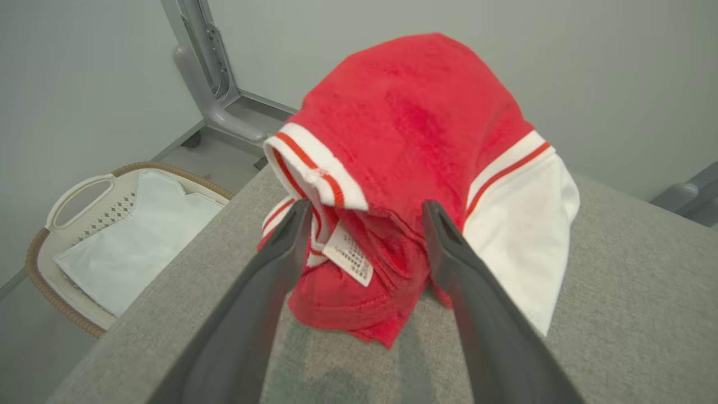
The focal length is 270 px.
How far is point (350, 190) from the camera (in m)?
0.097
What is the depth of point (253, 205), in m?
0.206
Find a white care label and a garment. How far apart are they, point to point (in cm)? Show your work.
White care label: at (343, 251), depth ≈ 12.4 cm
Garment: at (407, 133), depth ≈ 11.8 cm
Gap across the image ≈ 5.9 cm
Depth gap = 12.4 - 11.8 = 0.6 cm
Distance = sqrt(gap across the image^2 + depth gap^2) = sqrt(5.9^2 + 0.6^2) = 5.9 cm
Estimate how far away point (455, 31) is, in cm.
41.7
